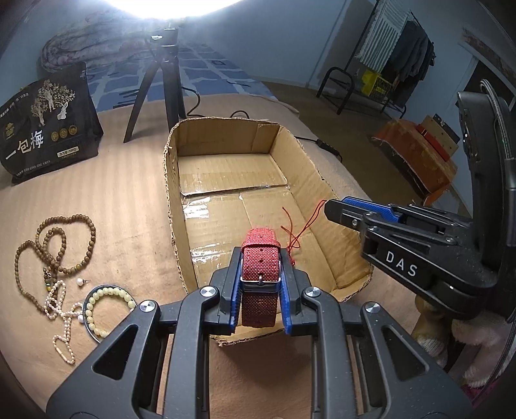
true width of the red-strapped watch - 1.9 cm
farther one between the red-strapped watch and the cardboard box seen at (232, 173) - the cardboard box
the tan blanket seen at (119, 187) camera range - 22.3 cm
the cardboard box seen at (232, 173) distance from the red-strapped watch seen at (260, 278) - 20.7 cm
